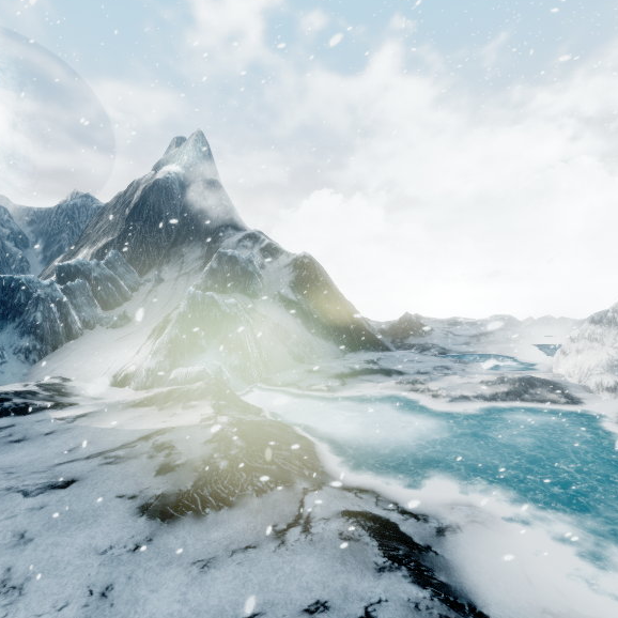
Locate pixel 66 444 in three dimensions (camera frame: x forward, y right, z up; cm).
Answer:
(1043, -739, -415)

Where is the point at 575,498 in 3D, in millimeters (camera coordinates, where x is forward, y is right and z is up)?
(7239, 5782, -4124)

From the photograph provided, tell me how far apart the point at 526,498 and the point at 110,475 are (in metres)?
9.18

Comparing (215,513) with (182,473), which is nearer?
(215,513)

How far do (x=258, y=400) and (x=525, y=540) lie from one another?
1324cm

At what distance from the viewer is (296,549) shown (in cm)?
524

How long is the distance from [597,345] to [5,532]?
2348 cm

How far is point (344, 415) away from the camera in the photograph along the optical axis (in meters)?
14.2

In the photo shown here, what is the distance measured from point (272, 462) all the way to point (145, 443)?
380 centimetres

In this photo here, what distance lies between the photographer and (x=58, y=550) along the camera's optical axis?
537 centimetres

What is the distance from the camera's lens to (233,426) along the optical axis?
32.1 ft

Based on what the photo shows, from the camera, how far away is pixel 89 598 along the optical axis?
14.6 ft

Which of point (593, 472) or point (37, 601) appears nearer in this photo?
point (37, 601)

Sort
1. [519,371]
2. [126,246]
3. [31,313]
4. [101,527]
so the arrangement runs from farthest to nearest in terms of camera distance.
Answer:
[126,246], [31,313], [519,371], [101,527]

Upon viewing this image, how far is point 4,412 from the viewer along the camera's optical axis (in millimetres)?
12645

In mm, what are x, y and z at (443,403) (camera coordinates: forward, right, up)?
(14313, 5679, -4027)

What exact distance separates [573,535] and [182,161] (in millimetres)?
59123

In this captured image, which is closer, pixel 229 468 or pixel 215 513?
pixel 215 513

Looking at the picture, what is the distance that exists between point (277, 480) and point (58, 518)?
4060 mm

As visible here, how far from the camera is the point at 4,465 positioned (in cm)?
901

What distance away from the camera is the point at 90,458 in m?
8.71

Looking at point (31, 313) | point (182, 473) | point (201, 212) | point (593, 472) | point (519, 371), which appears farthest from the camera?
point (201, 212)

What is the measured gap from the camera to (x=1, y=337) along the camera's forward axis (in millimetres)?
22885
